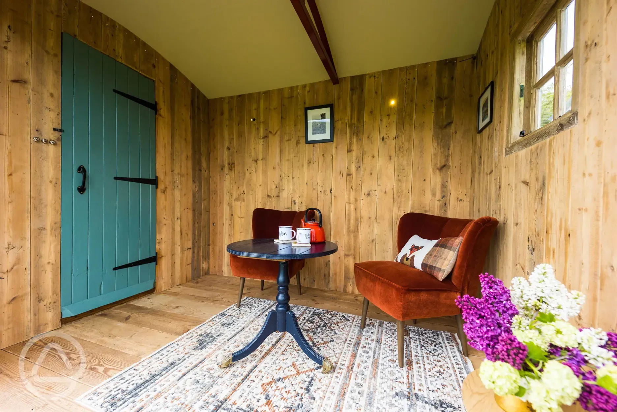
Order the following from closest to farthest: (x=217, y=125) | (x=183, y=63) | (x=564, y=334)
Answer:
(x=564, y=334) → (x=183, y=63) → (x=217, y=125)

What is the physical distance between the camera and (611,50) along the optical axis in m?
0.80

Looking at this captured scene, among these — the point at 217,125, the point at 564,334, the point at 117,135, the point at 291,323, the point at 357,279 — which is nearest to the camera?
the point at 564,334

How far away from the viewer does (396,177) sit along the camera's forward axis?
8.47ft

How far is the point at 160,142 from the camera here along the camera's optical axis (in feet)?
9.03

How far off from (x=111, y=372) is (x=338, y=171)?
7.84 ft

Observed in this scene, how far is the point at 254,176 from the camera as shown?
3.18 meters

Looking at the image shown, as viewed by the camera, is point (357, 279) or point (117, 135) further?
point (117, 135)

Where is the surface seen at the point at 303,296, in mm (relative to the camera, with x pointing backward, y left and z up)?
(-2611, 50, -944)

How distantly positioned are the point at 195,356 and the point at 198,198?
2127 mm

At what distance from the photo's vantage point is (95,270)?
2168 mm

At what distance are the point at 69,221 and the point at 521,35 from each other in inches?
132

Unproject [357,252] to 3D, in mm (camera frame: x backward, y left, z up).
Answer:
(-2730, -535, -503)

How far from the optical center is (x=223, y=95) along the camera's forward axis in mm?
3307

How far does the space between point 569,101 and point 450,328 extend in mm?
1653

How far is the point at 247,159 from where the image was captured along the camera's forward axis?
3.23m

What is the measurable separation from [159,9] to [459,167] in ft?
10.00

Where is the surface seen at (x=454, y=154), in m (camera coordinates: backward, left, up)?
(-2.41, -1.40, 0.49)

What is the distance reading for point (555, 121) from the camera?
1093 mm

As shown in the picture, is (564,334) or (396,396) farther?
(396,396)

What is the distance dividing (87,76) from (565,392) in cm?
315

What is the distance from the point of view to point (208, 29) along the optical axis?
2359 mm
